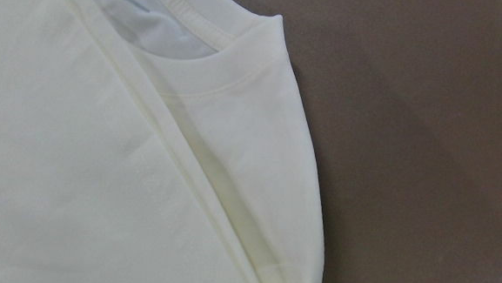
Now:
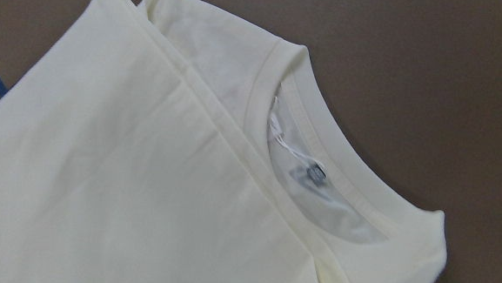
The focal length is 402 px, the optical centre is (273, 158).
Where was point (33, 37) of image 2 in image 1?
out of view
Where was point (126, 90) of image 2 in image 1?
out of view
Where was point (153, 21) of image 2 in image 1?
out of view
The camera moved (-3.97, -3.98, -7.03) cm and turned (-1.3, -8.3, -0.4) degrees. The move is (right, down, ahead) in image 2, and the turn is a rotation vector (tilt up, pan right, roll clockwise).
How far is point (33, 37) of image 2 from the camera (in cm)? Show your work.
In image 1: out of view, so can't triangulate
Depth ≈ 37.1 cm
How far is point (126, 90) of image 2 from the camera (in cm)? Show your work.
In image 1: out of view, so can't triangulate
Depth ≈ 34.4 cm
